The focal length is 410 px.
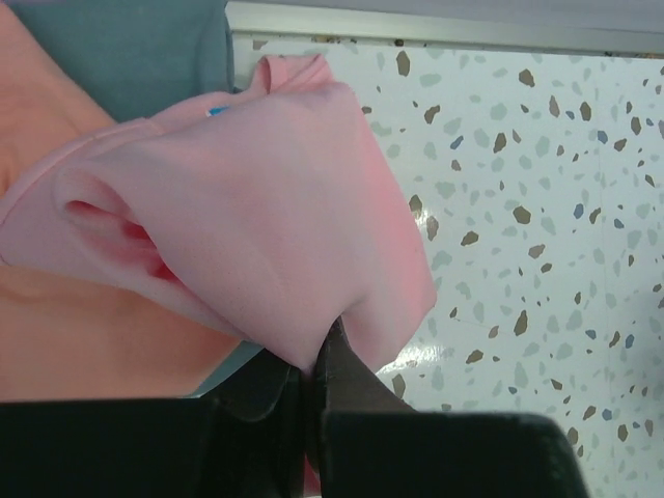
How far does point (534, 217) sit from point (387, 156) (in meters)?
0.162

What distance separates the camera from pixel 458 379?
361 mm

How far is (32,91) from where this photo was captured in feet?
0.629

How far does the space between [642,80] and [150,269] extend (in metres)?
0.514

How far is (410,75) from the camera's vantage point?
337mm

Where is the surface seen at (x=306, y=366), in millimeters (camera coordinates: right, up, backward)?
(-7, -26, -93)

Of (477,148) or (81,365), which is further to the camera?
(477,148)

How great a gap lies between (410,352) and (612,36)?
1.243 ft

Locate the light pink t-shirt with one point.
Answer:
[270, 197]

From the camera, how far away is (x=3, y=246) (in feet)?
0.525

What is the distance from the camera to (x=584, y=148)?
1.313 ft

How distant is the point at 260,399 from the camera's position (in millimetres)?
72

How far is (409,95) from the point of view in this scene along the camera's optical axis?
337mm

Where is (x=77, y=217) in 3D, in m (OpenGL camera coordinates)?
(-0.091, 0.012, -0.139)

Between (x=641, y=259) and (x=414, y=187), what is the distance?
28.5 cm

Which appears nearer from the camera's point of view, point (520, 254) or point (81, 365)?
point (81, 365)

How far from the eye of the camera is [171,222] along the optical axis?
12.1cm

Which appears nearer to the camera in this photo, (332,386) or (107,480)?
(107,480)
